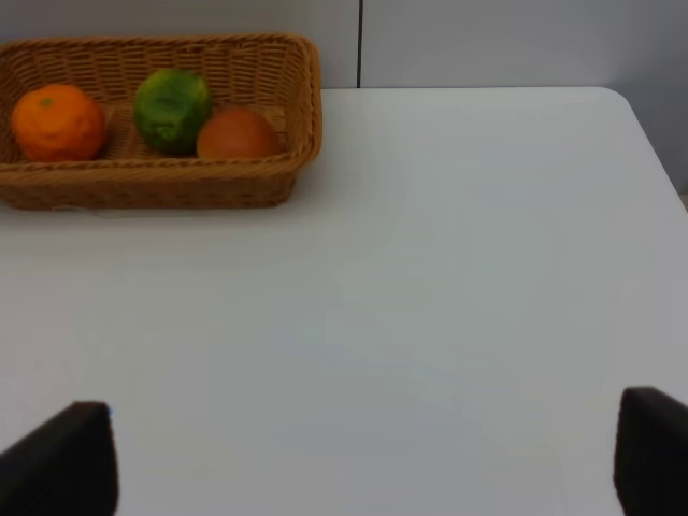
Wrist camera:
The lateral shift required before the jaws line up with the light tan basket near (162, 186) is 14.6 centimeters left.
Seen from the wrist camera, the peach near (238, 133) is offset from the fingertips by 8.8 centimeters left.
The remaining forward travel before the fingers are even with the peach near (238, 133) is 43.3 centimeters.
